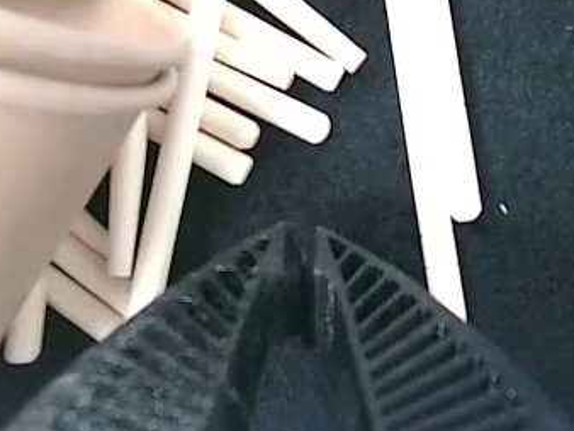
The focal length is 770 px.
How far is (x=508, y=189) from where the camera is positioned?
0.459 ft

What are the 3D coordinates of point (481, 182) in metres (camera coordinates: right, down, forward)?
(0.036, -0.006, 0.140)

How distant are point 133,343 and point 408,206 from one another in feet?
0.192

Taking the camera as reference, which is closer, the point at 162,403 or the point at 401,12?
the point at 162,403

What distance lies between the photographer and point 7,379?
0.535 ft

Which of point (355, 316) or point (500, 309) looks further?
point (500, 309)

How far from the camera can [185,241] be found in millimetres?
149

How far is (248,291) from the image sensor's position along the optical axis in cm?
11.9

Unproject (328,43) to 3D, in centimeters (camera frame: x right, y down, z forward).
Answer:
(0.8, -3.2, 14.0)

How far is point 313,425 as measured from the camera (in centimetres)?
14.9

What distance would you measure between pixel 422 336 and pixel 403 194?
0.043 m

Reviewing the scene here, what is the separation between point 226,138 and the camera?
146 mm

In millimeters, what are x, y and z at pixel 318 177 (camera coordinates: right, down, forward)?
(6, -7, 145)

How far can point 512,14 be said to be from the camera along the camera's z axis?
13.8cm

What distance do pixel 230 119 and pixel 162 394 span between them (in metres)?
0.062

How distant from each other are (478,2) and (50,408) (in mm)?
98

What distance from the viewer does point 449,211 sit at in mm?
141

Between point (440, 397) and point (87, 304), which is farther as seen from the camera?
point (87, 304)

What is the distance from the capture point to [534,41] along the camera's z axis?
13.8 centimetres

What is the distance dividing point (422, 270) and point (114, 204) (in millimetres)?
58

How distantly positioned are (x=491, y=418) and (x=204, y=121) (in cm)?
7.9
